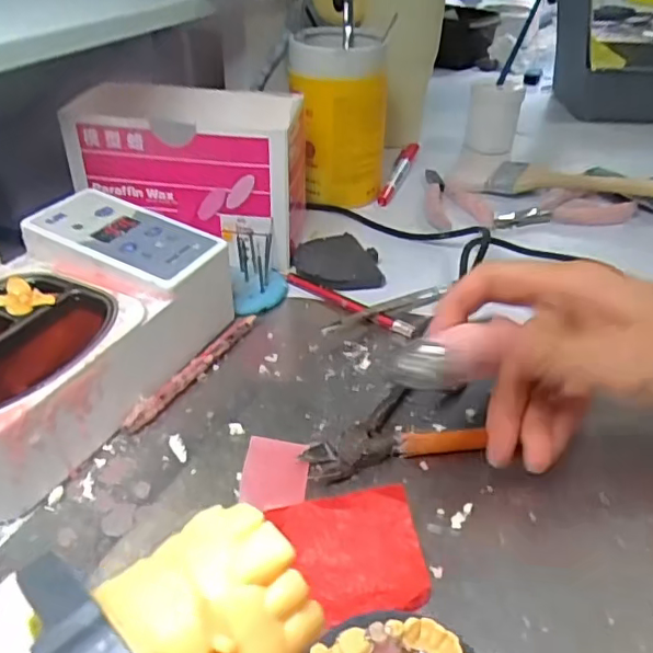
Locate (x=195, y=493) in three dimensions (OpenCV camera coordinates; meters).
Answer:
(-0.062, 0.078, 0.290)

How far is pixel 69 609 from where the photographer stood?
0.08 meters

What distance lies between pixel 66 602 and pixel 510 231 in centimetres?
48.6

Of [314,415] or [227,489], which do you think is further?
[314,415]

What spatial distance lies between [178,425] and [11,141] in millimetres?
254

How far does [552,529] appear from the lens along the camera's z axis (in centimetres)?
28.2

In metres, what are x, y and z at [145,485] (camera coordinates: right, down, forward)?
(-0.087, 0.076, 0.295)

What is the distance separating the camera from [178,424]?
0.33 metres

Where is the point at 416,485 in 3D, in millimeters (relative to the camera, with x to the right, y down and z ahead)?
(44, 77, 299)

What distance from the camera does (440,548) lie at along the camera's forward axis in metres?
0.27

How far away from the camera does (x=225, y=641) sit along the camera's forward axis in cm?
8.7

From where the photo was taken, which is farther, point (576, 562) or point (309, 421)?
point (309, 421)

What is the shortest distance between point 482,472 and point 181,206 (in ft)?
0.88

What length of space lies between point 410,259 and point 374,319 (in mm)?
98

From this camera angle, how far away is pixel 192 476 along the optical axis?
0.30 meters

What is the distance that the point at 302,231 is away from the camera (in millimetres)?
507

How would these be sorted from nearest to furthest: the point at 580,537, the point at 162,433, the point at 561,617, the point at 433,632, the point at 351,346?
the point at 433,632, the point at 561,617, the point at 580,537, the point at 162,433, the point at 351,346

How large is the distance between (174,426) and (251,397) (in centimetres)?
4.5

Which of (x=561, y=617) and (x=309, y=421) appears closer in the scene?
(x=561, y=617)

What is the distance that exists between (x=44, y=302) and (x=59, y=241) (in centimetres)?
4.4

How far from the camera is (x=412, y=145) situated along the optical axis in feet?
2.11

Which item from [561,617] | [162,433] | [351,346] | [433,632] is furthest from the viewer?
[351,346]

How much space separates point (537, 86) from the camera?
0.88 m
